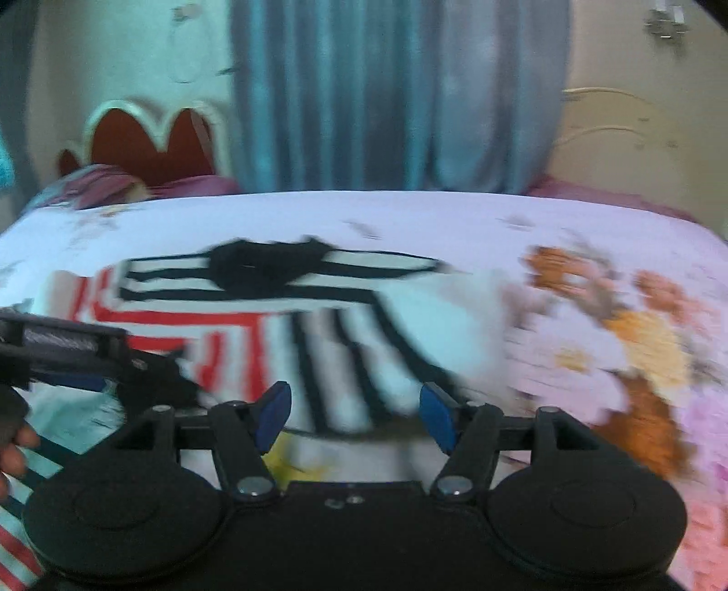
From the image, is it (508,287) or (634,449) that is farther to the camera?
(508,287)

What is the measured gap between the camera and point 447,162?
131.6 centimetres

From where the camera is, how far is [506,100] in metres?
1.114

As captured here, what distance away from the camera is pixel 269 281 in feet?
1.136

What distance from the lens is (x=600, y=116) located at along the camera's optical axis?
3.698 feet

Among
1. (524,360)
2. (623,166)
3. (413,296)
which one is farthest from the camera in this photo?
(623,166)

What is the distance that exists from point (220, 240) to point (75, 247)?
0.334 m

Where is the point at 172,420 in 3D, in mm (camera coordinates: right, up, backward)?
(-50, -29, -78)

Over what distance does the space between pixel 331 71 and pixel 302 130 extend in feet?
1.011

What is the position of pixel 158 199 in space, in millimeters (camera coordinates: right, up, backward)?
(-1019, 569, -1437)

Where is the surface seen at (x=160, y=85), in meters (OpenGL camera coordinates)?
(-1.042, 1.188, -1.260)

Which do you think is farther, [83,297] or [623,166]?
[623,166]

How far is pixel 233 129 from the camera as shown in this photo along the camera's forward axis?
138.4cm

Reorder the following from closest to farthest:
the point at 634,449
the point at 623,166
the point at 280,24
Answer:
1. the point at 634,449
2. the point at 280,24
3. the point at 623,166

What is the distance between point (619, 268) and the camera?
358 millimetres

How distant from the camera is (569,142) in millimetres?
1240

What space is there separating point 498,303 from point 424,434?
0.174 m

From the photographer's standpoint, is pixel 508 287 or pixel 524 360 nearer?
pixel 524 360

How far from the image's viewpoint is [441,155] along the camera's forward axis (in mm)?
1305

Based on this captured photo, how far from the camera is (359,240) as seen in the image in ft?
1.356

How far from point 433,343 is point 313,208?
0.320 m

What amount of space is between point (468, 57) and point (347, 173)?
0.769 metres

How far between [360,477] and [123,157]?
6.988 ft
